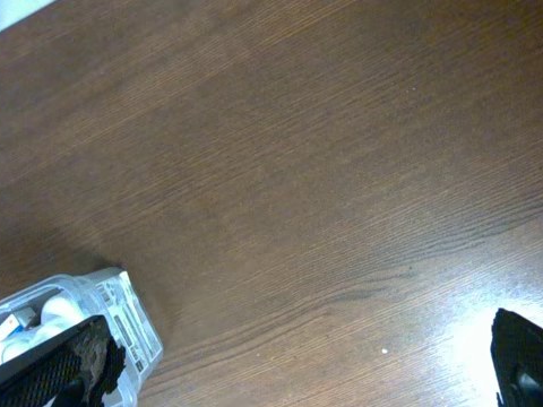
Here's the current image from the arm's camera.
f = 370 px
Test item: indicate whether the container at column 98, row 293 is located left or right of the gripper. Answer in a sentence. Relative to my fingers, the container at column 98, row 293 is on my left.
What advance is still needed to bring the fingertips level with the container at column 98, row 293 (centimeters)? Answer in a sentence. To be level with the container at column 98, row 293, the gripper must still advance 18.8 cm.
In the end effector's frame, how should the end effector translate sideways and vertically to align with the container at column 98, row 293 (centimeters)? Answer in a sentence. The alignment correction needed for the container at column 98, row 293 in the gripper's own frame is 16.8 cm to the left and 13.7 cm down.
